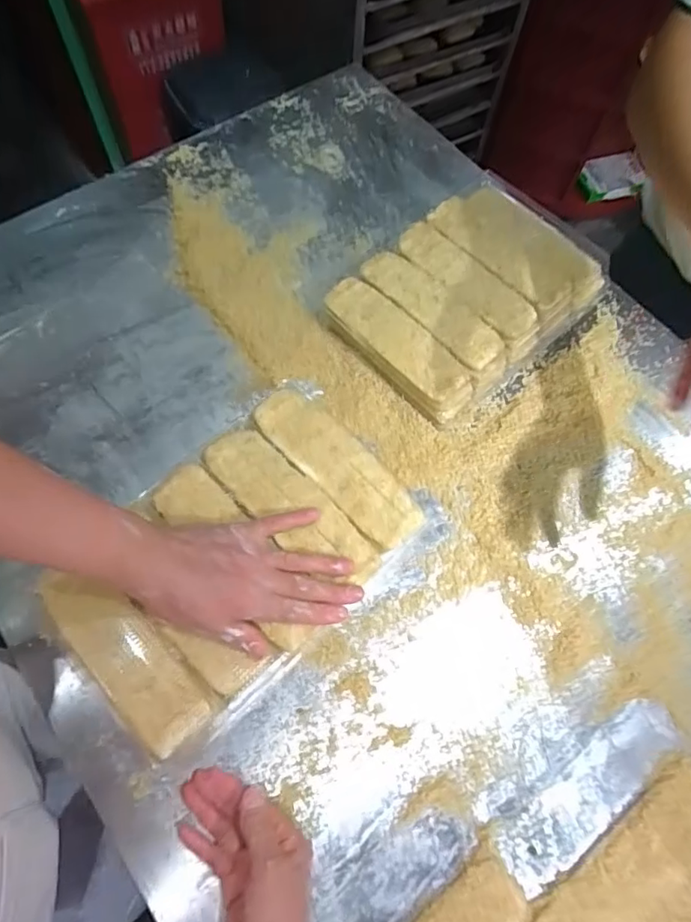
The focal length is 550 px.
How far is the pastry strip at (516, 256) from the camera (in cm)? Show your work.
Opposite edges: (453, 197), (579, 310)
True span ≈ 21.2 cm
Apparent span = √((579 − 453)² + (310 − 197)²) = 169 px
Distance = focal length × true span ÷ apparent span = 550 × 21.2 ÷ 169 = 69.0 cm
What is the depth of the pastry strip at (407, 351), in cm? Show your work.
Opposite edges: (333, 287), (462, 410)
True span ≈ 20.4 cm
Apparent span = √((462 − 333)² + (410 − 287)²) = 178 px
Distance = focal length × true span ÷ apparent span = 550 × 20.4 ÷ 178 = 63.0 cm
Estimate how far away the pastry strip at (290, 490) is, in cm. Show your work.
Opposite edges: (220, 437), (365, 582)
True span ≈ 18.8 cm
Apparent span = √((365 − 220)² + (582 − 437)²) = 205 px
Distance = focal length × true span ÷ apparent span = 550 × 18.8 ÷ 205 = 50.4 cm
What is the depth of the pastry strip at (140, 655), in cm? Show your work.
Opposite edges: (46, 573), (190, 737)
True span ≈ 18.2 cm
Apparent span = √((190 − 46)² + (737 − 573)²) = 218 px
Distance = focal length × true span ÷ apparent span = 550 × 18.2 ÷ 218 = 45.9 cm
